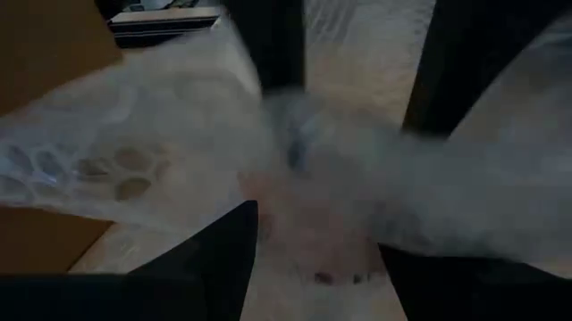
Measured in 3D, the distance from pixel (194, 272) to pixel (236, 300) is 27 millimetres.
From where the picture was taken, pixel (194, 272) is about 57 millimetres away.
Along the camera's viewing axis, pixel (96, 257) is 235 millimetres out.
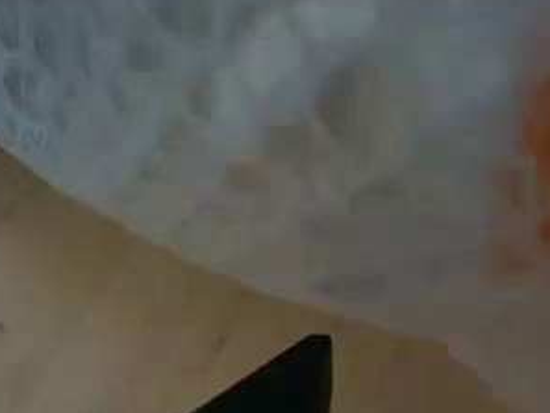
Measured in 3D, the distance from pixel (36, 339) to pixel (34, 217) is 45 millimetres.
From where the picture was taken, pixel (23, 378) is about 176 millimetres away.
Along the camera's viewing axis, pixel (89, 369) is 174 millimetres out.
